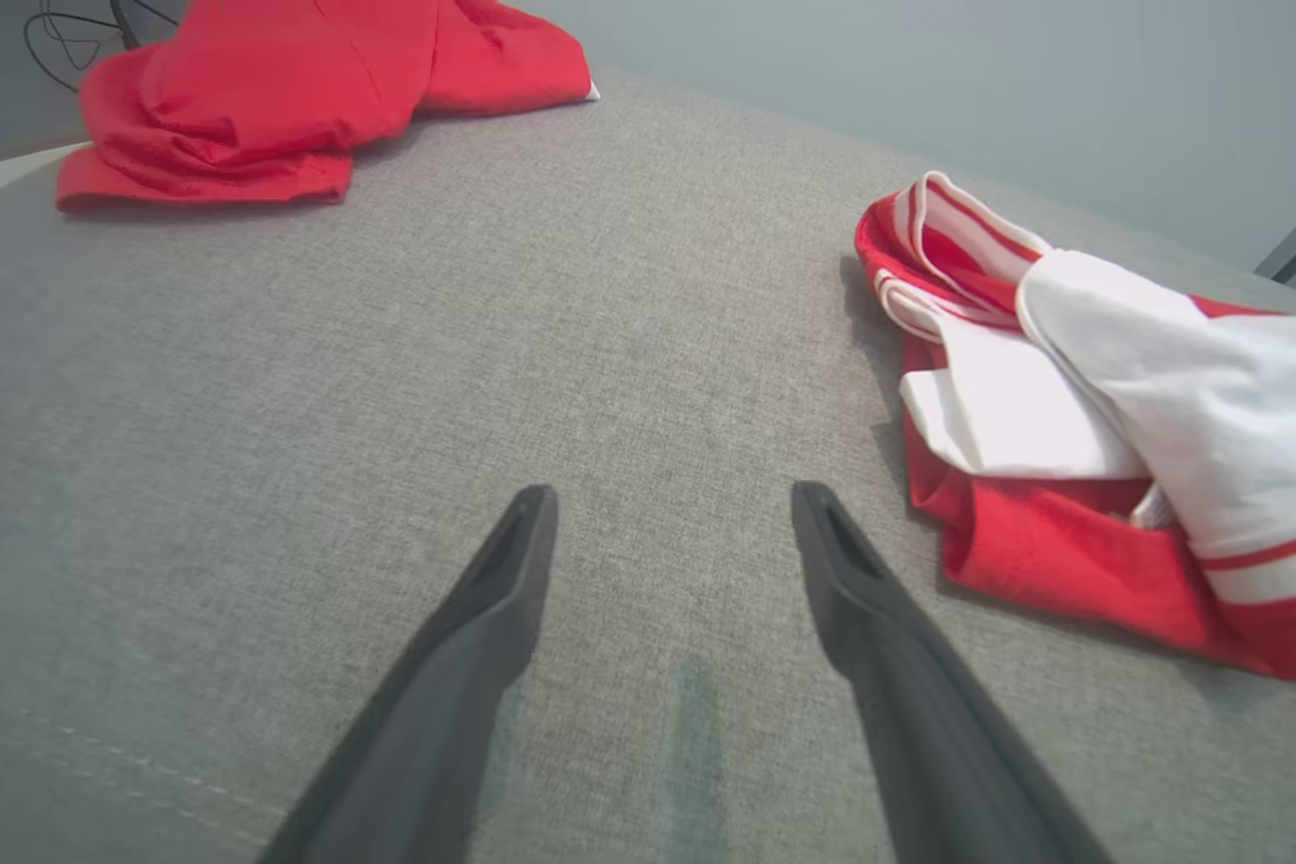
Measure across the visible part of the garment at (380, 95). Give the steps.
Real size ≈ 21.6 cm
Edges: (82, 107), (591, 87)
Size in pixels = √((591 - 82)² + (107 - 87)²) = 509 px
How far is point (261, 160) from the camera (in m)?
0.21
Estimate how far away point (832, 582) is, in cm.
7.9
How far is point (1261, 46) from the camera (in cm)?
51.5
